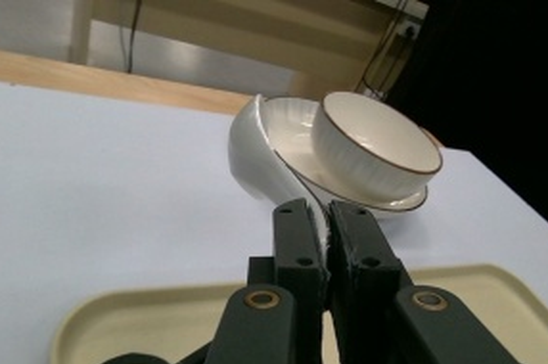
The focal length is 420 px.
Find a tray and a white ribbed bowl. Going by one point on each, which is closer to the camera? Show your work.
Tray: pixel (158, 320), depth: about 21.5 cm
White ribbed bowl: pixel (368, 158), depth: about 31.4 cm
Comparison: 21.5 < 31.4
Closer: tray
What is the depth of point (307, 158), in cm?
41.3
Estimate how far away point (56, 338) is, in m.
0.180
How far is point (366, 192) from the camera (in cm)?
33.8
